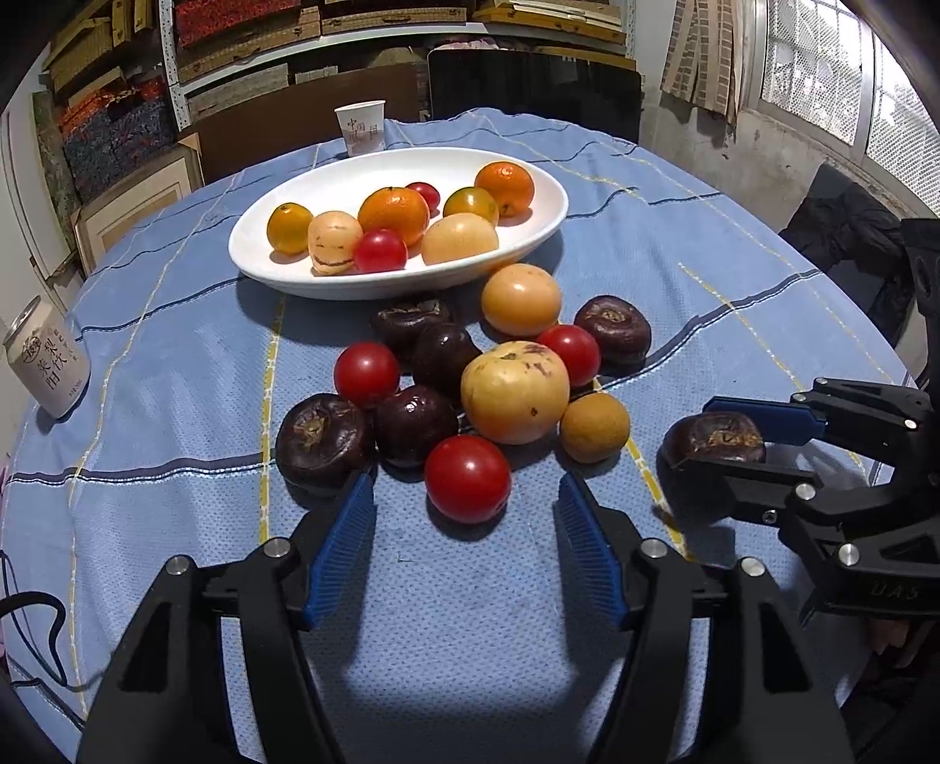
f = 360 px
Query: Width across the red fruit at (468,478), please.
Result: 28mm
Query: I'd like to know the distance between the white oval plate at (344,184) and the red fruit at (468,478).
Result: 317mm
